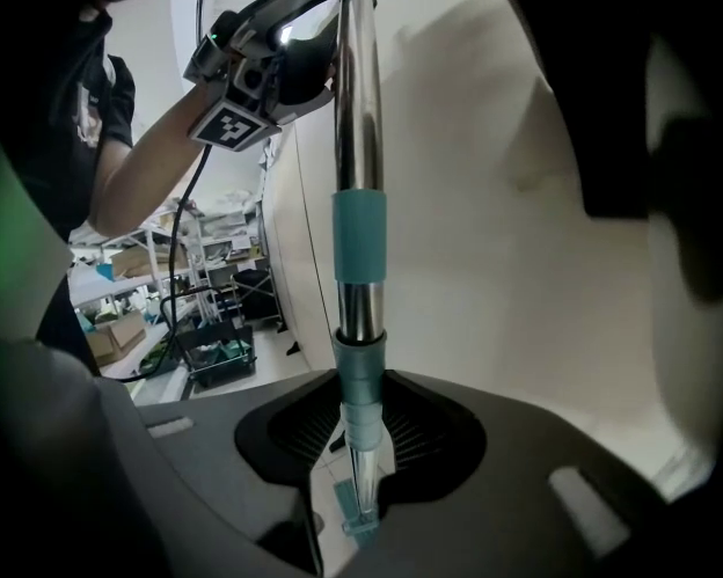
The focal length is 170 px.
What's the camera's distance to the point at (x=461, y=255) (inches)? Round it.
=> Estimated at 6in.
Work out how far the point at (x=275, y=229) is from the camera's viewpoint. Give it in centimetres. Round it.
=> The point at (x=275, y=229) sits about 118cm away.
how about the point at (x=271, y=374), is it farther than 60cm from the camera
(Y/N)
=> Y
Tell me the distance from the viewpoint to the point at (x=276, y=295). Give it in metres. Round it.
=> Approximately 2.02m.
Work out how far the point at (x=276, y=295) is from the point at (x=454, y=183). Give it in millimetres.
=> roughly 2210mm
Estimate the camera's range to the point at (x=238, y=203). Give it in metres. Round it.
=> 2.25m.
